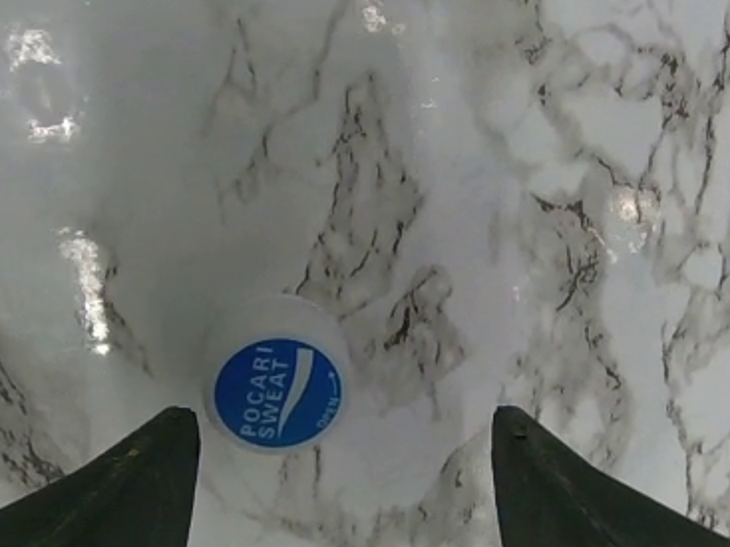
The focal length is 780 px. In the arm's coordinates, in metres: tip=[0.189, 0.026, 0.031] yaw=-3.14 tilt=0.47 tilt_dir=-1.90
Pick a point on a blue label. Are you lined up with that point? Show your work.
Blue label: at (277, 392)
Spot straight below the gripper: (337, 408)
Offset right in the image ≈ -0.011 m
Offset up in the image ≈ 0.005 m
Image right, in the arm's axes = (cos(yaw), sin(yaw)) = (cos(-3.14), sin(-3.14)) = (-1.000, -0.002)
Image up, in the arm's axes = (-sin(yaw), cos(yaw)) = (0.002, -1.000)
Move = offset right · image right + offset up · image up = -0.011 · (-1.000, -0.002) + 0.005 · (0.002, -1.000) = (0.011, -0.005) m
New position = tip + move = (0.189, 0.026) + (0.011, -0.005) = (0.200, 0.021) m
Length of the move = √(0.011² + (-0.005)²) = 0.012 m
Lined up (within 0.02 m)? 0.012 < 0.02, so yes
